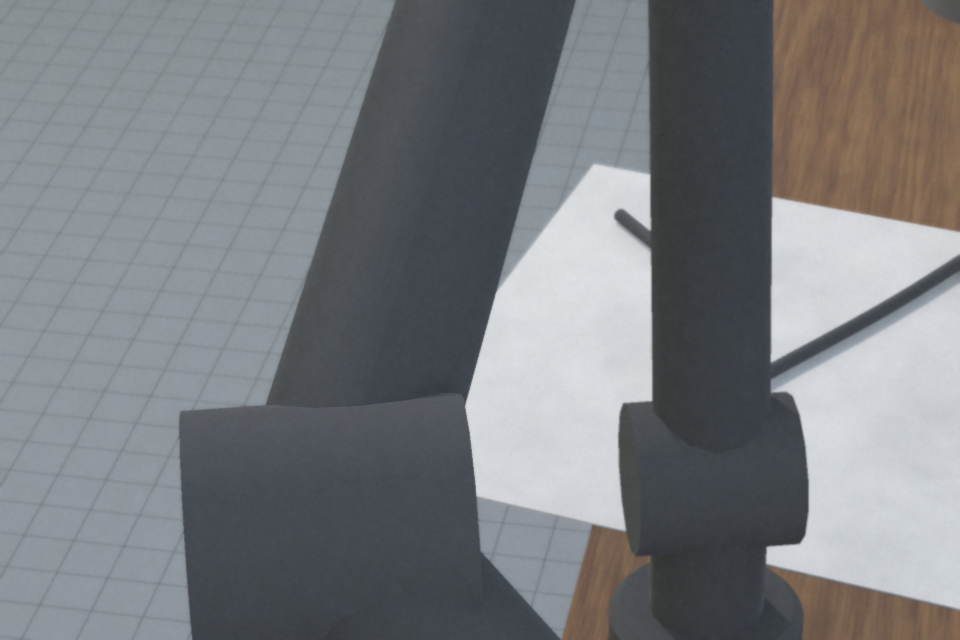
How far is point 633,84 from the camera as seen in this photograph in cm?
323.4

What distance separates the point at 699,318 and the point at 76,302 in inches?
76.77

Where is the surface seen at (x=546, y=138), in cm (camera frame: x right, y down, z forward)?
(7.6, -20.9, 312.5)

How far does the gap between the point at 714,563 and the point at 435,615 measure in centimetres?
44.1

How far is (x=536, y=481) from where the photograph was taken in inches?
45.67

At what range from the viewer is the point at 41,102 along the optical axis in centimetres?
321.8

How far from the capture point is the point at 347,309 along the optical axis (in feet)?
1.97

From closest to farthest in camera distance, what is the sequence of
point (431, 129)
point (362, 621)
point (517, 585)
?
point (362, 621), point (431, 129), point (517, 585)

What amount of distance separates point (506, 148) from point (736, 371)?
0.35m

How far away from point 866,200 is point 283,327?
1.49 meters

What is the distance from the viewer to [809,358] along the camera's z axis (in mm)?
1234

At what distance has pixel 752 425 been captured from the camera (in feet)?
3.20

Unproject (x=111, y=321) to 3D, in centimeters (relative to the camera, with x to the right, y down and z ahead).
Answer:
(-38.1, 0.2, 280.9)

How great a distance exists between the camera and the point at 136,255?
114.94 inches

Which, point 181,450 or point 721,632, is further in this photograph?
point 721,632

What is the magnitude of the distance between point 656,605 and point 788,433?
0.09 m

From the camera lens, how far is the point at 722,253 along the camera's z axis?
3.104 feet

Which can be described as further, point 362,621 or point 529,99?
point 529,99

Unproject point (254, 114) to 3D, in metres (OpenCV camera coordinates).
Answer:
(-0.264, -0.241, 3.185)

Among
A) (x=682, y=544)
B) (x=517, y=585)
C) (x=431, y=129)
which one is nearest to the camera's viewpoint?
(x=431, y=129)

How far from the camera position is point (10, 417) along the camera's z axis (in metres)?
2.66

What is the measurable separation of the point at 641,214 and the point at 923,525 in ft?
0.91
